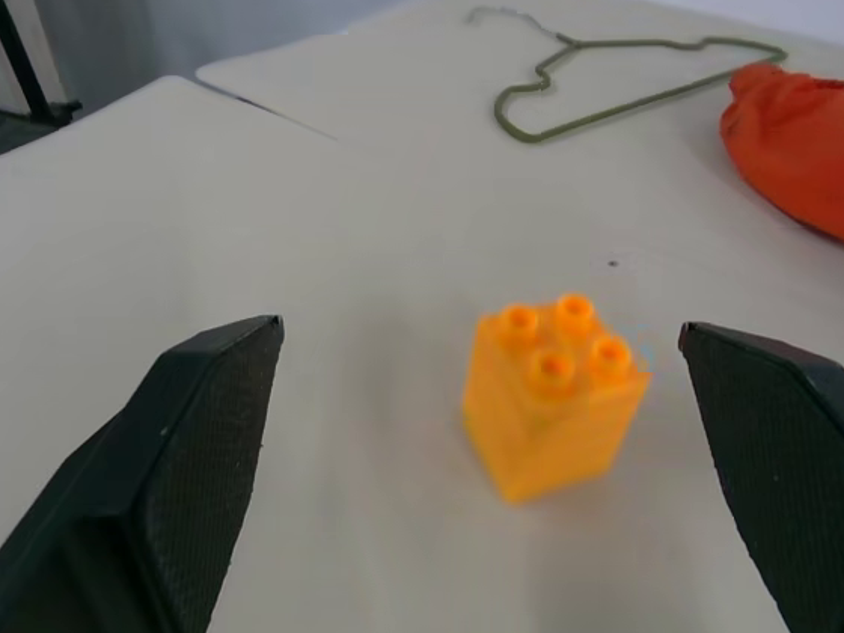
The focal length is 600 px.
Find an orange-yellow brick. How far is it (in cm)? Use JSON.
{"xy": [556, 386], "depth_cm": 13.7}
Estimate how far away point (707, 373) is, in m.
0.094
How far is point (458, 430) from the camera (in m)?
0.164
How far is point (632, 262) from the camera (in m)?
0.230
